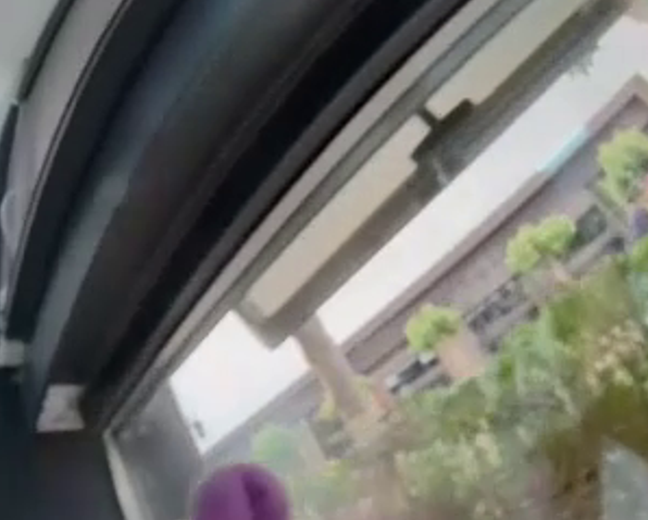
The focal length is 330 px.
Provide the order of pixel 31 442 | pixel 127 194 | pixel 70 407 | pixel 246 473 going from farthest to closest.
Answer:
pixel 70 407
pixel 31 442
pixel 127 194
pixel 246 473

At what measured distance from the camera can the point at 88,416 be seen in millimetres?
214

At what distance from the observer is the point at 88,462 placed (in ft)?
0.622

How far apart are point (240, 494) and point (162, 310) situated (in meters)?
0.141

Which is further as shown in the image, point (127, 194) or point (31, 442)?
point (31, 442)

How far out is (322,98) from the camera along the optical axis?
14.9 centimetres

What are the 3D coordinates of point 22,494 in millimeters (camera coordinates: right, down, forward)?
(-217, 159, 129)

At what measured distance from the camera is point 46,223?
0.514ft

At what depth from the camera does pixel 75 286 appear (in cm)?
13.2

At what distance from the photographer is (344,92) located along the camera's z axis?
0.484 feet

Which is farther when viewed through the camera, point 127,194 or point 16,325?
point 16,325

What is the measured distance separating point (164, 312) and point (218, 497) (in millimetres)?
137

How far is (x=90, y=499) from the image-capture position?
0.547 ft

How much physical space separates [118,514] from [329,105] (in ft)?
1.036

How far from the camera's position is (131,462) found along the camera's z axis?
21.5 centimetres

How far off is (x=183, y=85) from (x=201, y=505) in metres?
0.137

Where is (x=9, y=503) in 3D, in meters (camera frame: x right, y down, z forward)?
(-0.220, 0.159, 0.117)
